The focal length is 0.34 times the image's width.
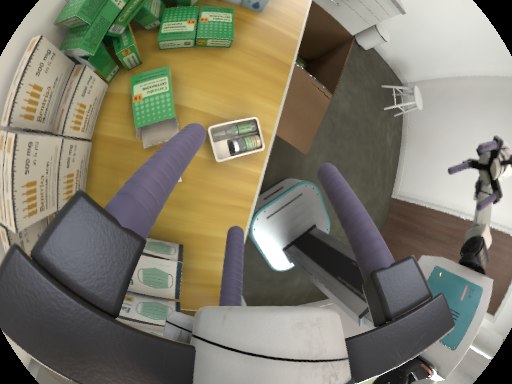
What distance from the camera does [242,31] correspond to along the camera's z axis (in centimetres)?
25.4

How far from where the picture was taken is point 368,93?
138.5 cm

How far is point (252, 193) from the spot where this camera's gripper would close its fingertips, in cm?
19.1

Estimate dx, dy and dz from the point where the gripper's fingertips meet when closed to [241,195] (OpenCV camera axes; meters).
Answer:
(-0.025, 0.015, 0.184)

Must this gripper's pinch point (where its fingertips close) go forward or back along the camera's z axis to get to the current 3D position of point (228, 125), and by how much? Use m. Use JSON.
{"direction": "forward", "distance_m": 0.143}

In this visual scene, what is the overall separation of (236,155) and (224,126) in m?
0.057

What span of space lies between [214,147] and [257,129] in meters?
0.085

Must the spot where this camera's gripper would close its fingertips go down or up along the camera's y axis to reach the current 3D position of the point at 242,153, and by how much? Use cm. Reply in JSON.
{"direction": "up", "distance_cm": 5.8}

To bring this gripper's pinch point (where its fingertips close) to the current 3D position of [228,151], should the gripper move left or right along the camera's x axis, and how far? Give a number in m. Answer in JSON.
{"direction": "left", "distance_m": 0.044}

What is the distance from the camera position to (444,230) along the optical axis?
1.066 m

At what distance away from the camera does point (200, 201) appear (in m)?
0.300

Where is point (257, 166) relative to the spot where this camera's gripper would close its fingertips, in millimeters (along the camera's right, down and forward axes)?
(5, -39, 184)

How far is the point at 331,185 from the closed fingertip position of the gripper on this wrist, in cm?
6.2

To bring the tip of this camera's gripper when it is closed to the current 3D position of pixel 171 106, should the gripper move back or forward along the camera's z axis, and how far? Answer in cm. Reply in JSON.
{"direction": "forward", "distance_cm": 8.3}

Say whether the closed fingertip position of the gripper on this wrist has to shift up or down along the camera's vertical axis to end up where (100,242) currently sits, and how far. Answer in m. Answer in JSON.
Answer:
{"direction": "down", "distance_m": 0.020}

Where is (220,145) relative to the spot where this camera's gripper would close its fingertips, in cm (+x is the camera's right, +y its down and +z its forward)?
(-5.7, -6.9, 13.9)

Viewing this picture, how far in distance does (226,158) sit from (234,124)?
0.066 m

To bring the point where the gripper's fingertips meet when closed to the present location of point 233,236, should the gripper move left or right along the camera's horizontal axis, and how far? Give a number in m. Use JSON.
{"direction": "left", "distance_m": 0.018}

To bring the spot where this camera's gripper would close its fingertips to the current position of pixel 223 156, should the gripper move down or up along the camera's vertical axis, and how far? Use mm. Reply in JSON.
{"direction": "up", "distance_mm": 51}

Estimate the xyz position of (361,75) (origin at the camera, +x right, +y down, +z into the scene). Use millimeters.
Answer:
(1113, -1229, 1316)
